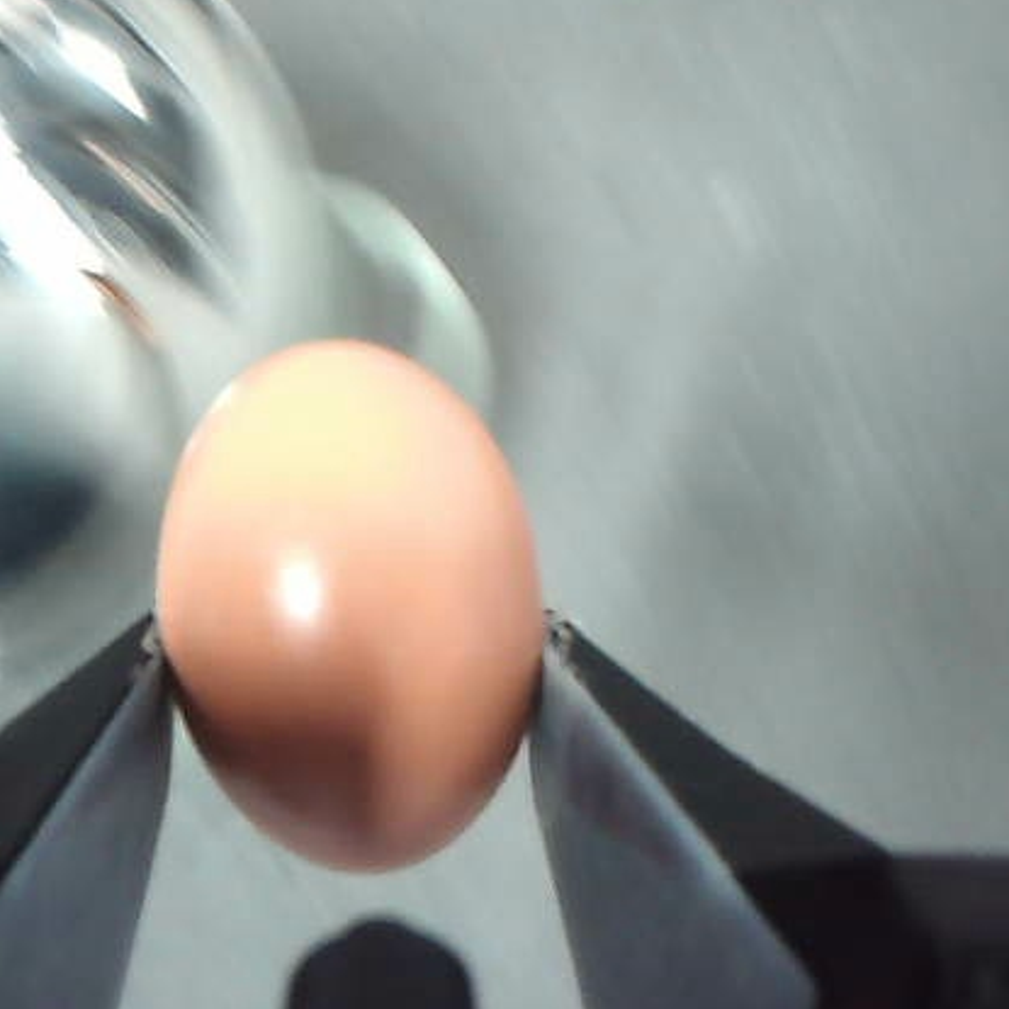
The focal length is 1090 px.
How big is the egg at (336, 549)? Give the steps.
Actual size ≈ 5.6 cm
Edge pixels: (287, 351), (414, 858)
Size in pixels = sqrt((414 - 287)^2 + (858 - 351)^2) = 523 px
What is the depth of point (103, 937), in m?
0.10
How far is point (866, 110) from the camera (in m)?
0.38
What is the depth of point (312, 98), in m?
0.40
